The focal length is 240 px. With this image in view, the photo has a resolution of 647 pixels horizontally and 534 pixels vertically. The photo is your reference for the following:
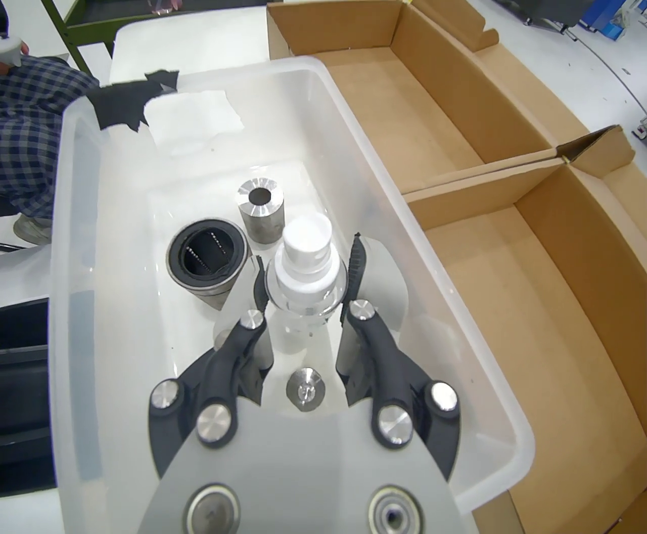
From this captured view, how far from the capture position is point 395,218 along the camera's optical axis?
0.14 meters

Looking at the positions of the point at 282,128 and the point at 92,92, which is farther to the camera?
the point at 282,128

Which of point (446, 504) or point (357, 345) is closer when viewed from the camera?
point (446, 504)

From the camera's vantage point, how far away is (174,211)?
0.781 feet

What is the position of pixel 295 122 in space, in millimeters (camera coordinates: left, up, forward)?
(19, 133, 233)

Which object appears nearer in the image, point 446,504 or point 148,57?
point 446,504

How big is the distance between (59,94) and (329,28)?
511 mm

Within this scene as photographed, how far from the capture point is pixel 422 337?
0.495 feet

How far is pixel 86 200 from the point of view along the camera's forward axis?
0.508 ft

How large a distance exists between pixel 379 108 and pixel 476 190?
7.38 inches

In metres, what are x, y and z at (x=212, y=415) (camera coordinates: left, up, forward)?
(0.025, -0.038, 0.057)

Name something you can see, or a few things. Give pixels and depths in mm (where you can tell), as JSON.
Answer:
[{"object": "clear bin", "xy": [349, 117]}, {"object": "bored steel cylinder", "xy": [261, 210], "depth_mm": 188}, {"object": "black-lined bearing", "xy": [208, 263], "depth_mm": 192}]

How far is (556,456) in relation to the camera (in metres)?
0.17

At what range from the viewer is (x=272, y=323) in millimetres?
205

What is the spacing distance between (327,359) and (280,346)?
4.1 centimetres

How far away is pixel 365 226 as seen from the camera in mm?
185

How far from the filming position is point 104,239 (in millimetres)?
171

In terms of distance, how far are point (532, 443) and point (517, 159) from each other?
222 millimetres
